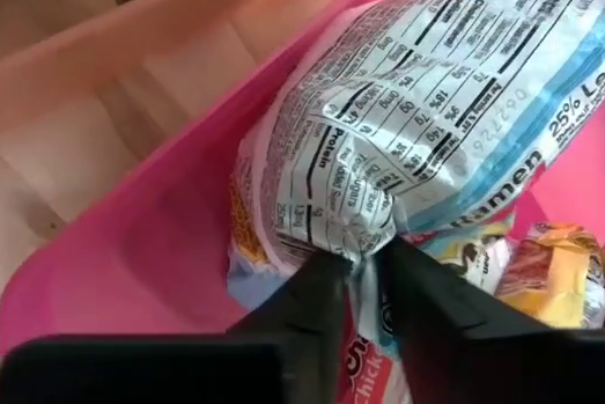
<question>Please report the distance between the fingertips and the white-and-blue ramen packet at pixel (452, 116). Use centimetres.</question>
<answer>Right now, the white-and-blue ramen packet at pixel (452, 116) is 5 cm from the gripper tips.</answer>
